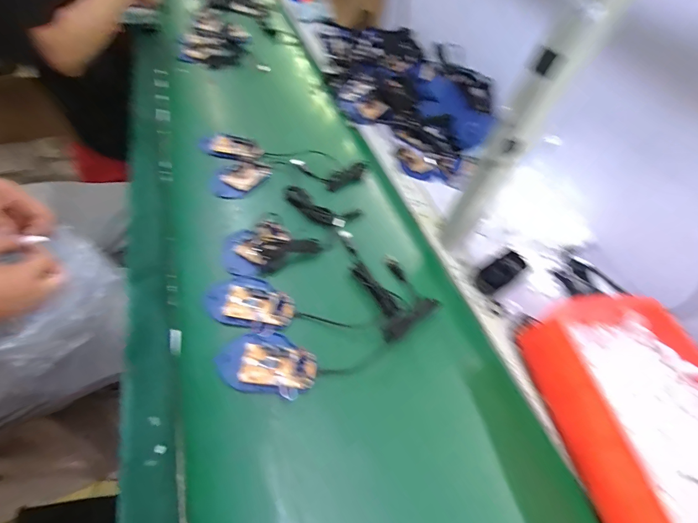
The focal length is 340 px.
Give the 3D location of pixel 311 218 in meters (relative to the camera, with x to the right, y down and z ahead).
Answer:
(-0.061, -0.071, 0.556)

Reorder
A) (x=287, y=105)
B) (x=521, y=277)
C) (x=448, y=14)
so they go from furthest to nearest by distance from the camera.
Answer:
(x=287, y=105)
(x=448, y=14)
(x=521, y=277)

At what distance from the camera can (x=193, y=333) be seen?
40.9cm

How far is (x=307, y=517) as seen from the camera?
14.16 inches

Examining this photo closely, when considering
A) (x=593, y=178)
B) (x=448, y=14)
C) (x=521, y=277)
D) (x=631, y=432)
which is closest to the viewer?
(x=631, y=432)

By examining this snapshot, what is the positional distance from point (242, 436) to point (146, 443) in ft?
0.295

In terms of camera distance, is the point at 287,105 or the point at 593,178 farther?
the point at 287,105

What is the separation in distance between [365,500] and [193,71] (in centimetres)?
94.4

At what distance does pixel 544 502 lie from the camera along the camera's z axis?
1.170 ft

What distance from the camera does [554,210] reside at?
69.1 centimetres

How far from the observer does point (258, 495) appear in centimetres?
35.0

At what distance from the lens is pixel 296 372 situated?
390 millimetres

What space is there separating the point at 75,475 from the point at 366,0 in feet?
5.193

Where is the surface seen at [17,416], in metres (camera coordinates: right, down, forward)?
(-0.484, 0.226, 0.493)

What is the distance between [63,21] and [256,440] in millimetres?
886

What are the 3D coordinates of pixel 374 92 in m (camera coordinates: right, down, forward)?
(0.060, -0.392, 0.785)

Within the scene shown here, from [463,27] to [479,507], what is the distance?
111.3cm

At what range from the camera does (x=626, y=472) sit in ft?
1.072

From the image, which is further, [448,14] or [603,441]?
[448,14]

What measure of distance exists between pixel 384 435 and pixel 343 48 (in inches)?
36.78

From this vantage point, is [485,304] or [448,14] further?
[448,14]

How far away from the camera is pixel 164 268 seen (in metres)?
0.465

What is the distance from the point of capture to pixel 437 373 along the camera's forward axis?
43.0 centimetres
